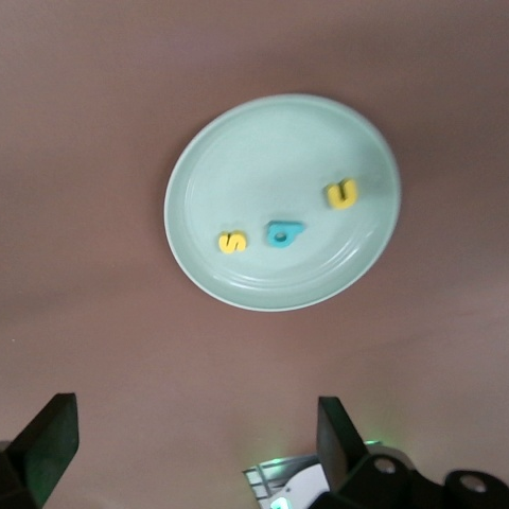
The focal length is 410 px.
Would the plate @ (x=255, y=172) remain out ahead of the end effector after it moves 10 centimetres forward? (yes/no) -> Yes.
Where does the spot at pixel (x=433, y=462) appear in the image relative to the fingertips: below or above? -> Below.
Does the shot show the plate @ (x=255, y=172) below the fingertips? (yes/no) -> No.
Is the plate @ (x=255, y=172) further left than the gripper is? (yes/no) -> No.
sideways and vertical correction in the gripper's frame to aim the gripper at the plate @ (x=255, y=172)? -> Right: 3.5 centimetres, up: 10.9 centimetres.
